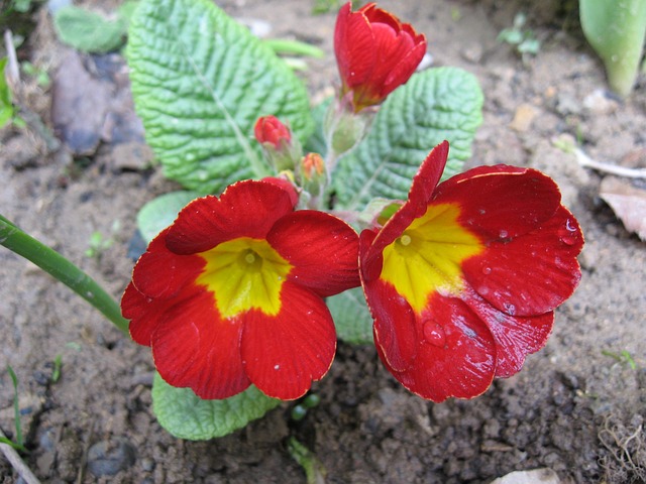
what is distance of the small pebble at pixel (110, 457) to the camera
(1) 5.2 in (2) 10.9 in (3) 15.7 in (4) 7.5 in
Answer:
4
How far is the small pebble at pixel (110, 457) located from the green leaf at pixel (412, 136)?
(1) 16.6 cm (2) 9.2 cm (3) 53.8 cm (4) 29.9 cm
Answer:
2
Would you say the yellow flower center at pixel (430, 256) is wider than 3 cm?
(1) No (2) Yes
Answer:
1
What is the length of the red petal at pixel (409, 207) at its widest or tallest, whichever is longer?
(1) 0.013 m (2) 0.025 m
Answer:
2
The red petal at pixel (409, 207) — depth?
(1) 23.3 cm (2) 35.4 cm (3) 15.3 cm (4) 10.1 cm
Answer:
3
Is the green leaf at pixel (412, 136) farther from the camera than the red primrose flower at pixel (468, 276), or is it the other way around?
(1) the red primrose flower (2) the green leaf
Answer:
2
